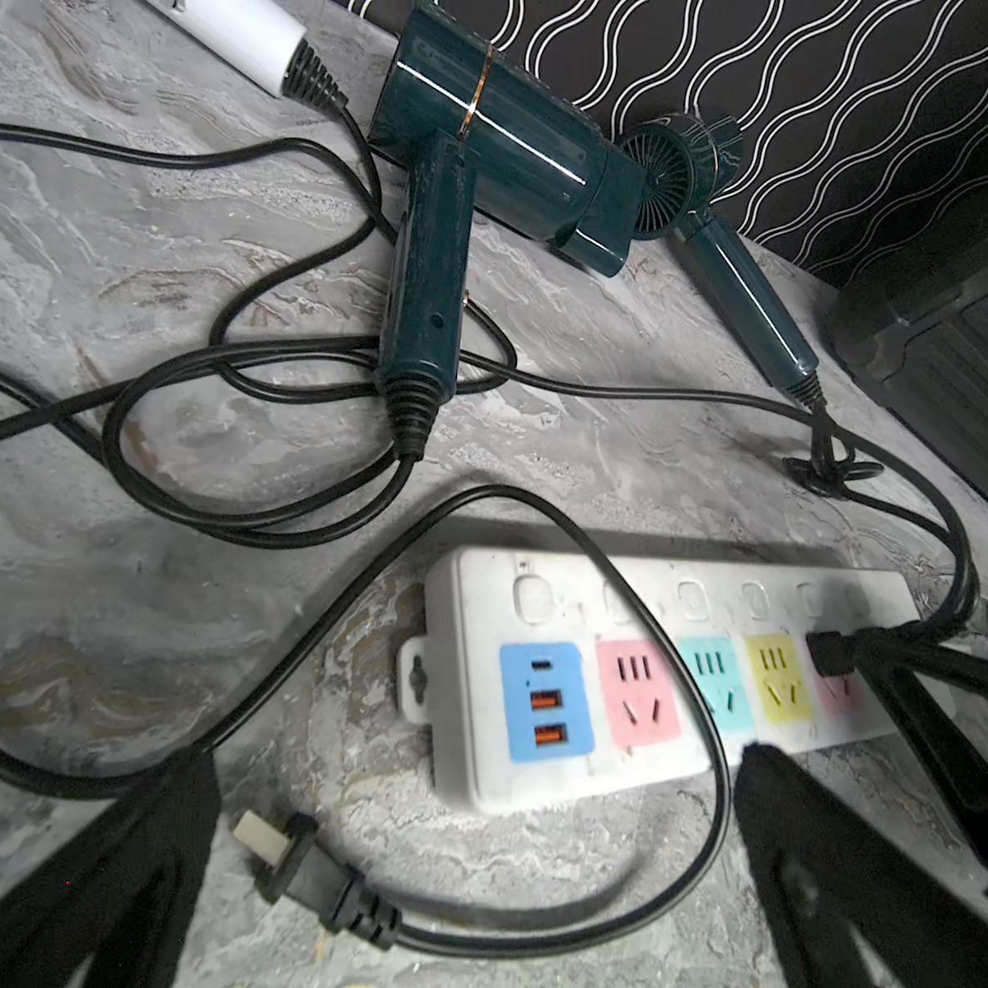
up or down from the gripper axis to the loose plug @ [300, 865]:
down
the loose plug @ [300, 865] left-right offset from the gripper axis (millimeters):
left 46
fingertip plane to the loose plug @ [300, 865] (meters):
0.021
